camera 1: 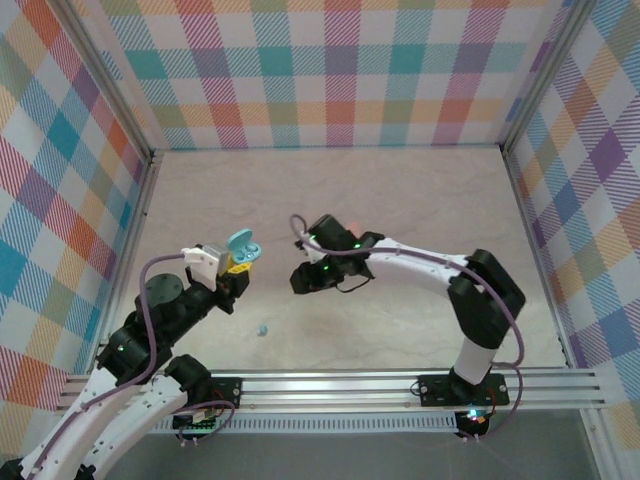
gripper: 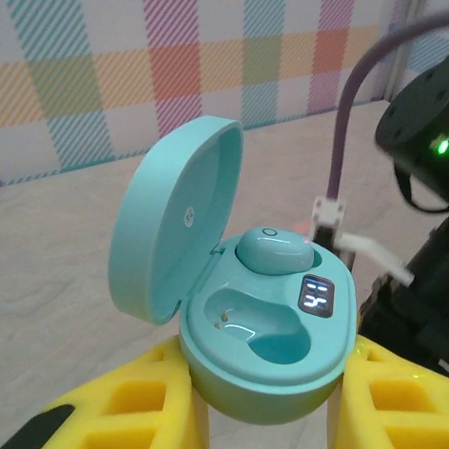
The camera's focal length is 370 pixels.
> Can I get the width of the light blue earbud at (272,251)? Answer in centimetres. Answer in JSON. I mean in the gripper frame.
{"estimate_cm": 1.3}
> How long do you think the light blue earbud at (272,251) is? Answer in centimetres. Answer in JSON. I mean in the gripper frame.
{"estimate_cm": 2.1}
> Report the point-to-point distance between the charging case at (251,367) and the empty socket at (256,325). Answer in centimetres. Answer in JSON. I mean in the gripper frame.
{"estimate_cm": 1.6}
